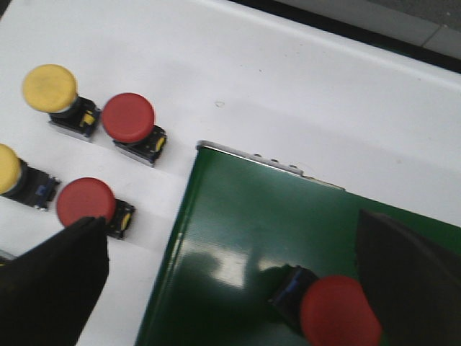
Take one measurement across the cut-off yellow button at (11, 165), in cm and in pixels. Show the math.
True size ≈ 2.8 cm
Edge pixels: (11, 148), (11, 189)
Size in pixels = 189 - 148 = 41 px
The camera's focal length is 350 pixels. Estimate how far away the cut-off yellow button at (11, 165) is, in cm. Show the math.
Distance = focal length · true size / size in pixels = 350 · 2.8 / 41 = 23.9 cm
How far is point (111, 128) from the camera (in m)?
0.251
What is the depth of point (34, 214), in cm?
30.0
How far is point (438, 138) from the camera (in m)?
0.352
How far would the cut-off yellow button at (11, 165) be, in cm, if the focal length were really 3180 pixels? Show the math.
Distance = focal length · true size / size in pixels = 3180 · 2.8 / 41 = 217.2 cm
